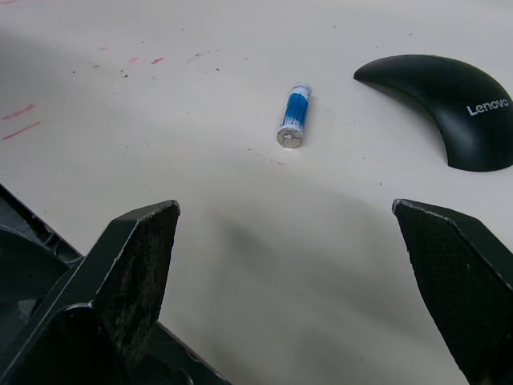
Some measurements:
1. Estimate how far the mouse at x=469, y=106 lies from the battery at x=291, y=134 in the physical scene. Roughly is fine.
~10cm
2. What's the battery at x=291, y=134's width? Roughly is fine.
The battery at x=291, y=134: about 1cm.
3. the depth at the battery at x=291, y=134? Roughly is fine.
That's 17cm.
